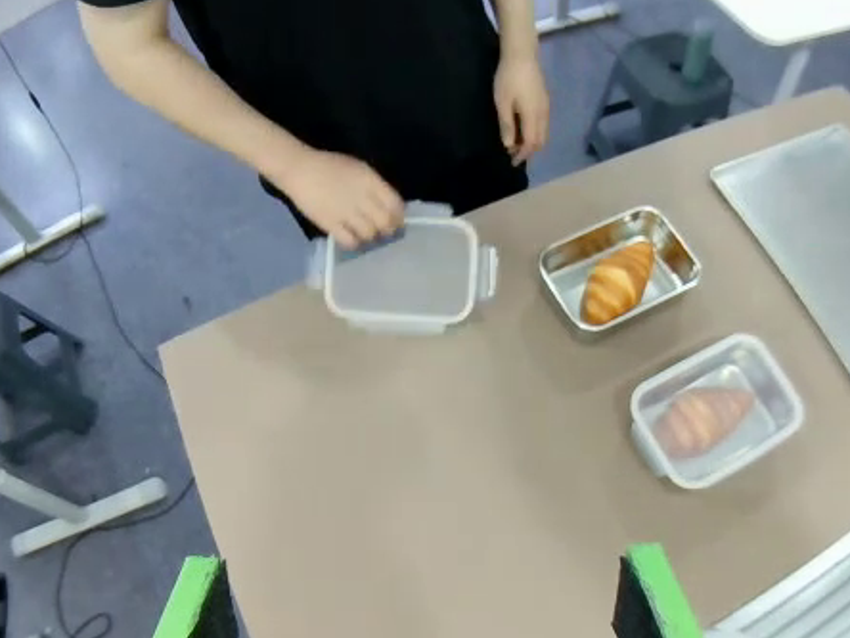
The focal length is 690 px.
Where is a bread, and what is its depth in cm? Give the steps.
Position in the image: (615, 288)
Endpoints: (592, 273), (643, 290)
Apparent size = √((643 - 592)² + (290 - 273)²) = 54 px
True size ≈ 6.6 cm
Depth = focal length × true size / apparent size = 690 × 6.6 / 54 = 84.3 cm
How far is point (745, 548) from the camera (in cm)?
72.2
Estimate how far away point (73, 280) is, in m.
1.999
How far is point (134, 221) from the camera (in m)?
2.064
